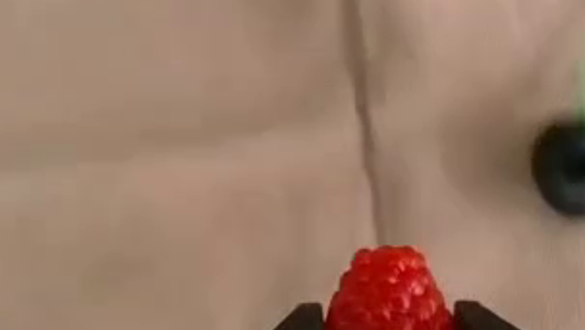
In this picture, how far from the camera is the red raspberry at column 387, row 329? I'd estimate 95 mm.
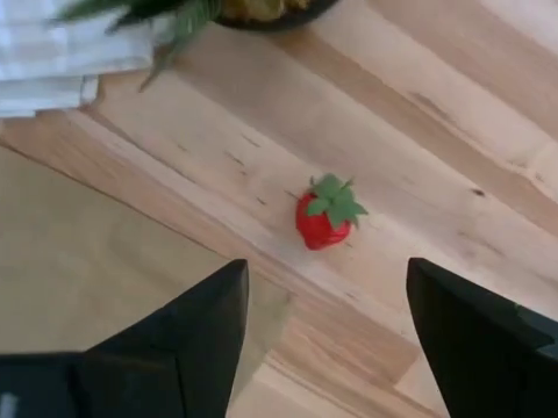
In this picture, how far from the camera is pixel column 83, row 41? I'd estimate 199 mm.
